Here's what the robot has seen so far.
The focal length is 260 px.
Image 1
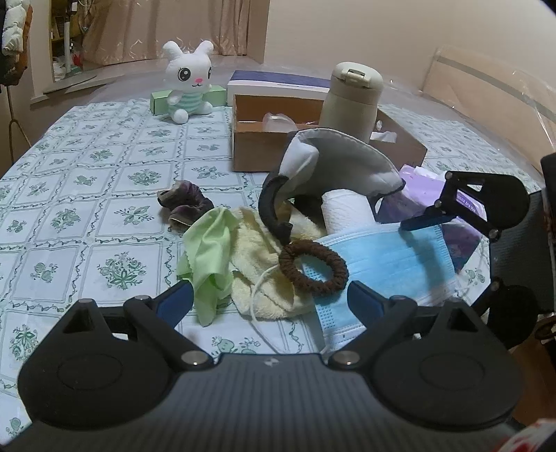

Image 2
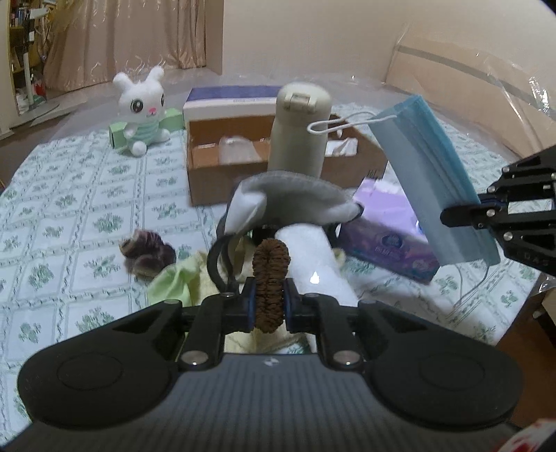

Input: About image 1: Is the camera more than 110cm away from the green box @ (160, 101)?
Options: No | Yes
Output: No
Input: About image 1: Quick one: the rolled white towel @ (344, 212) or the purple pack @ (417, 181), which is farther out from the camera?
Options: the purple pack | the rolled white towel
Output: the purple pack
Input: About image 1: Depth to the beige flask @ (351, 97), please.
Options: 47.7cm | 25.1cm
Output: 25.1cm
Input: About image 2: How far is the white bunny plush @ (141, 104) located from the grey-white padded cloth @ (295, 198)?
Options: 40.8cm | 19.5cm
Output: 40.8cm
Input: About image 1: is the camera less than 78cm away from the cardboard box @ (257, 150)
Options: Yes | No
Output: Yes
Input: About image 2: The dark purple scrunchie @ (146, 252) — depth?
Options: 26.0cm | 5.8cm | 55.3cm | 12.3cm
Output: 26.0cm
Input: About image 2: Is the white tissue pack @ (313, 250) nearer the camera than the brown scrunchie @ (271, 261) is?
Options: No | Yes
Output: No
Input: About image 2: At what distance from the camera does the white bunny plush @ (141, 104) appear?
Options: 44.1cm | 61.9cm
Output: 44.1cm
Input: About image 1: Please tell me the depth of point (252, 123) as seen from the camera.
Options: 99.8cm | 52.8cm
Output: 52.8cm
